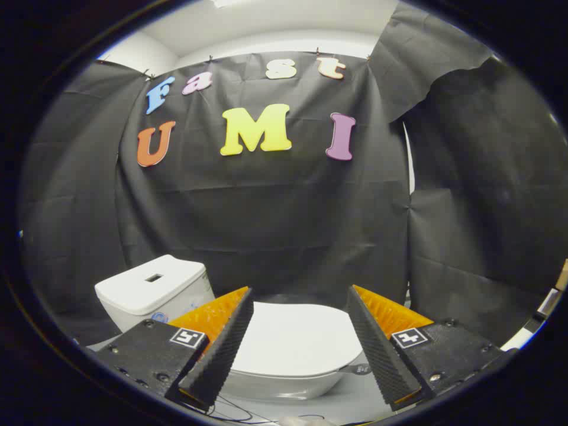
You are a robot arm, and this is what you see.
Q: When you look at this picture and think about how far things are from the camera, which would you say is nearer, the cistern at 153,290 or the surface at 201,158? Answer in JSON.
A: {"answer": "cistern at 153,290"}
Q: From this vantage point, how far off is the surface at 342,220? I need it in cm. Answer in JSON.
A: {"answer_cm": 104.3}
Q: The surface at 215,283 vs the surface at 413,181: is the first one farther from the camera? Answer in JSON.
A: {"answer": true}
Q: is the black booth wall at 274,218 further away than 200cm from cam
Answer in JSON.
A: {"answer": false}
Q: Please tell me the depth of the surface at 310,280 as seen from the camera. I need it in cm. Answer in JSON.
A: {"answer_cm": 111.6}
